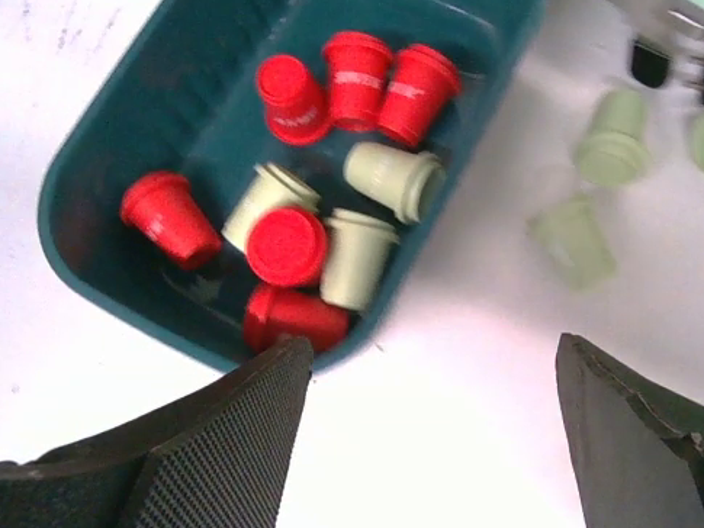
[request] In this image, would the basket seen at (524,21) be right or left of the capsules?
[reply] right
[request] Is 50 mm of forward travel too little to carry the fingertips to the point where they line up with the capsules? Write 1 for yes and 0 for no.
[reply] 1
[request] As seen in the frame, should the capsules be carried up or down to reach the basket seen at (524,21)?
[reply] up
